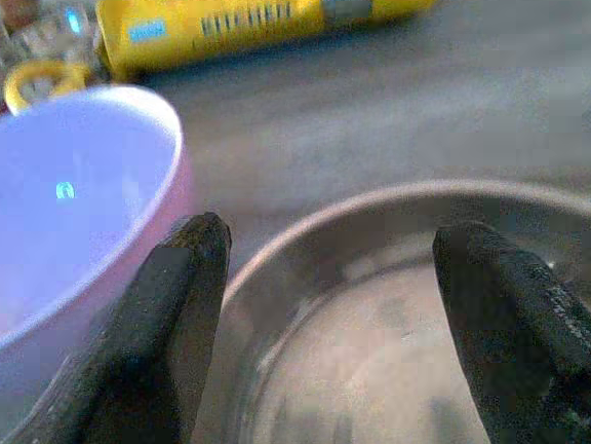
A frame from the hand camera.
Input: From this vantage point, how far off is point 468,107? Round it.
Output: ~9 inches
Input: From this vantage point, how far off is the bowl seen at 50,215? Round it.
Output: ~8 inches
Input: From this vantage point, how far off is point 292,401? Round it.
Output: ~5 inches
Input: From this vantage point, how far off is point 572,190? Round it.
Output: ~7 inches
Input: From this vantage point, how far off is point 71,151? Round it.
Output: ~7 inches
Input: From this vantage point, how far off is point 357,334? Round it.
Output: ~6 inches
